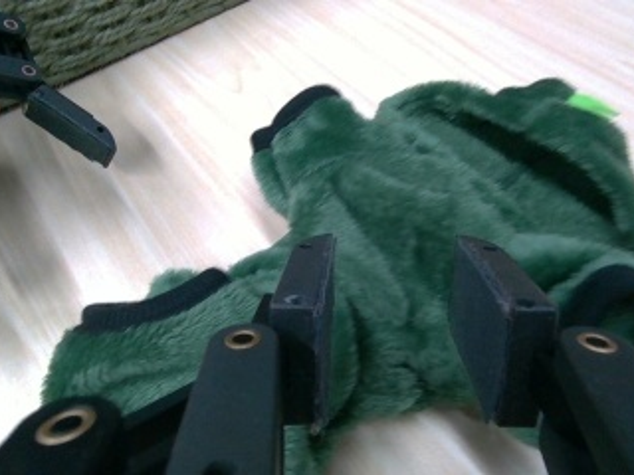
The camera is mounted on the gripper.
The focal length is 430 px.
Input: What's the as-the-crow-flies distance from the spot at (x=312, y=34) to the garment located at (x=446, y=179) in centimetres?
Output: It comes to 18.1 centimetres.
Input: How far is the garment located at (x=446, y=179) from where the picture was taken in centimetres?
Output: 16.6 centimetres, roughly.
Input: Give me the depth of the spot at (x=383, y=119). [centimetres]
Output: The spot at (x=383, y=119) sits about 21.2 centimetres away.
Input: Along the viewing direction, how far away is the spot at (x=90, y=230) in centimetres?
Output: Approximately 22.9 centimetres.
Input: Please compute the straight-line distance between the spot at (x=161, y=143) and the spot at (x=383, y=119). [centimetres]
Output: Approximately 13.0 centimetres.
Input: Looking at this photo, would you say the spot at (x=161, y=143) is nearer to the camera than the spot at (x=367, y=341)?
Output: no
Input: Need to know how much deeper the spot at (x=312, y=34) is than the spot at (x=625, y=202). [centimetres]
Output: 13.9 centimetres.
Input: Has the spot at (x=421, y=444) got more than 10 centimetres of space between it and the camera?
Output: yes
